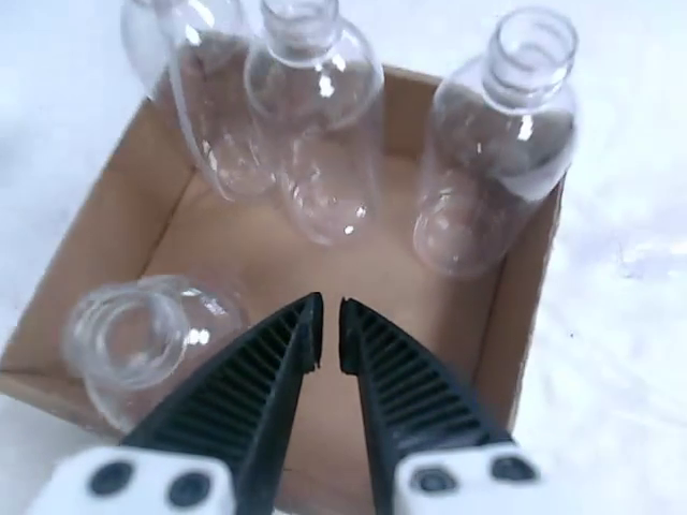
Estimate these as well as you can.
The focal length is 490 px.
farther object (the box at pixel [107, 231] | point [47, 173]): point [47, 173]
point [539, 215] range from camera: 6.9 inches
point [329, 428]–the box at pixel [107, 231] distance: 4.5 inches
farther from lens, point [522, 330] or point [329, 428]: point [329, 428]
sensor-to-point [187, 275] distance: 8.6 inches
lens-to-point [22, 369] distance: 6.4 inches
